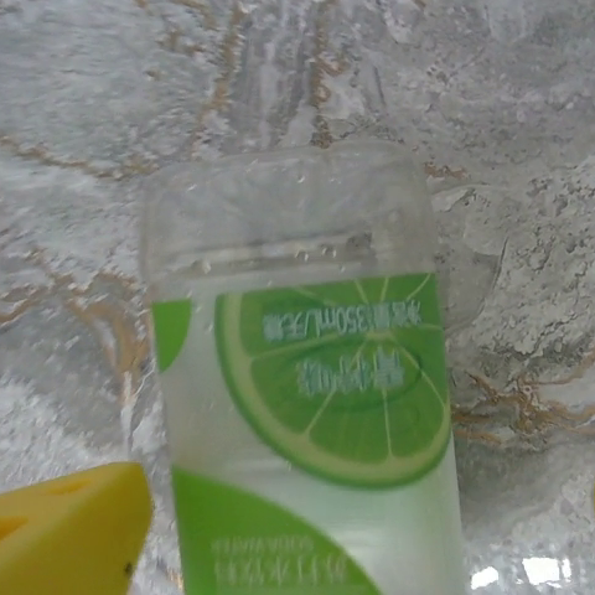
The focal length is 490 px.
- The lime-label bottle near [310, 410] — how much sideways and how much up or down to line up? Round it.
- About 1 cm left and 2 cm up.
- How far away from the viewer does the lime-label bottle near [310, 410] sit? Round it.
- Roughly 8 cm.
